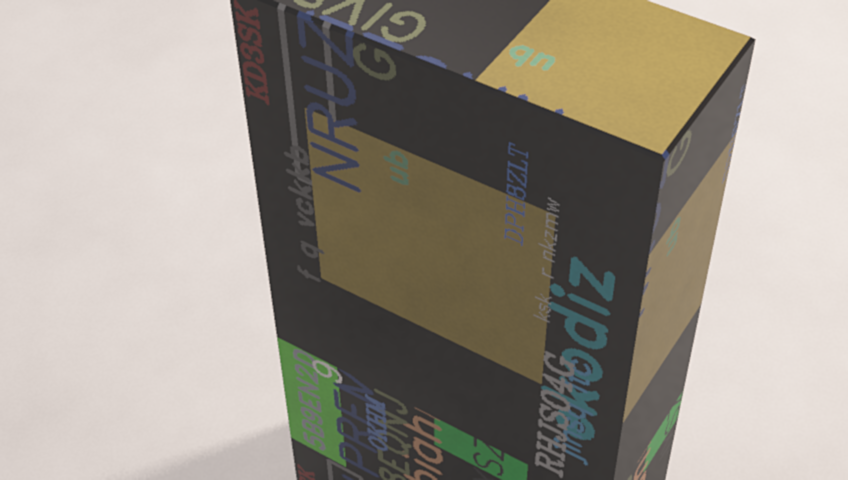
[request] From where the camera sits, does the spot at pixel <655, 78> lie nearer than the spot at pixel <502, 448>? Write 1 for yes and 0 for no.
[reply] 1
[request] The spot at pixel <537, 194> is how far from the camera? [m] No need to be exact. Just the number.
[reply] 0.25
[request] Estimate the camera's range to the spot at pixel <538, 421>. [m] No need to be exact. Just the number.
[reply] 0.30
